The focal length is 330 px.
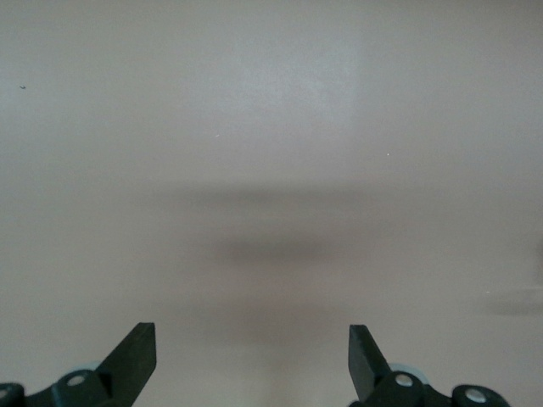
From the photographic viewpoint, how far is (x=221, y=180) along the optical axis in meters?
0.542

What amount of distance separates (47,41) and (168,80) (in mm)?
192

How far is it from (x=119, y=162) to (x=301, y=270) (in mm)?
357

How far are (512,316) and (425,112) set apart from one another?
15.81 inches

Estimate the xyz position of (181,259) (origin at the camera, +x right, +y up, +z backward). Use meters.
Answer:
(-0.163, -0.091, -0.575)

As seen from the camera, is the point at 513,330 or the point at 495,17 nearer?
the point at 495,17

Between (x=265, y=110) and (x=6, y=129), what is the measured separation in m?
0.424

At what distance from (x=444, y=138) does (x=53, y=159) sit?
2.095ft

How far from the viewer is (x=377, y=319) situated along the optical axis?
59.1 centimetres

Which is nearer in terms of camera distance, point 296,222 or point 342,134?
point 342,134

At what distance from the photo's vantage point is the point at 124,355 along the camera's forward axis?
0.121 m

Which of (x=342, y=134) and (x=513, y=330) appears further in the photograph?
(x=513, y=330)

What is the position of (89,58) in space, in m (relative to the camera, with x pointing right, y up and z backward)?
(-0.286, 0.230, -0.505)

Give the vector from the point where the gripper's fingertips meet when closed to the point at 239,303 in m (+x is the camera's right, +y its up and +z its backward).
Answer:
(-0.052, -0.112, -0.427)

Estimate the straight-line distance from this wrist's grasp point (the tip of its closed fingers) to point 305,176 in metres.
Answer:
0.395

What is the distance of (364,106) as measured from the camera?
51.2 centimetres

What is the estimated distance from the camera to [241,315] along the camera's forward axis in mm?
596

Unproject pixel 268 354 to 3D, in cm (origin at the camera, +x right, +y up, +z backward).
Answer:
(-1.0, -27.4, -61.2)

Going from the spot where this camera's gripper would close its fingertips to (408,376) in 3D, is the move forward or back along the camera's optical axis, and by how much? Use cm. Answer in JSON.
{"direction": "back", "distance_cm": 6.0}

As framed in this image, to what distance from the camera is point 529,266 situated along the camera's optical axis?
563mm

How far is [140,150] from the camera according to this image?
53.5 centimetres

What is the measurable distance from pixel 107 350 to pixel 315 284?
1.358ft

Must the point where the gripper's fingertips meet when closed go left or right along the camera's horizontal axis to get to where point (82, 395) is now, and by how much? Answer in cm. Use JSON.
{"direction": "left", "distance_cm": 4.7}

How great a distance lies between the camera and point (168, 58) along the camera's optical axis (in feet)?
1.649

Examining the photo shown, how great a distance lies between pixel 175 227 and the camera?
56.2 cm
